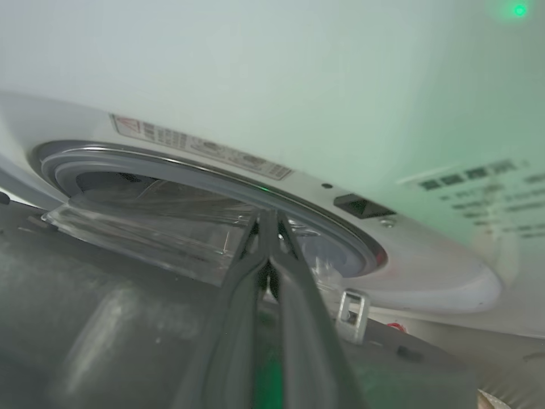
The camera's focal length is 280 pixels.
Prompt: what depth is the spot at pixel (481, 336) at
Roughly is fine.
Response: 18in

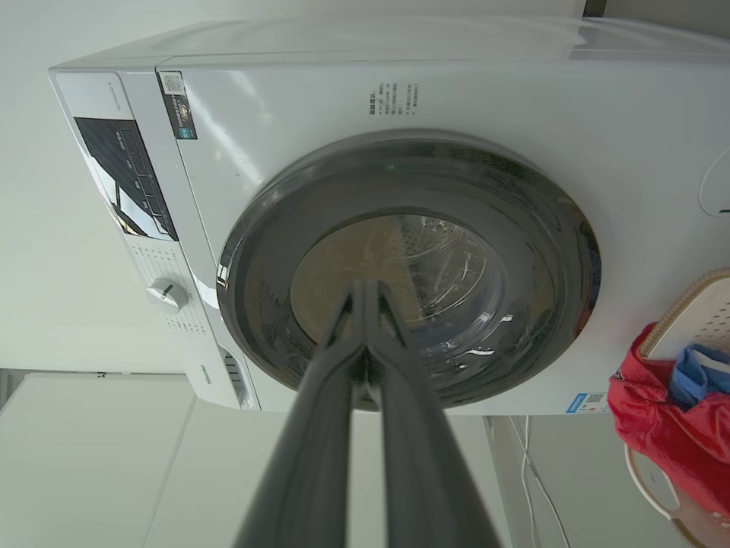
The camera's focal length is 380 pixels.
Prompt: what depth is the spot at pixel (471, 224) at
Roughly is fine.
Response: 17in

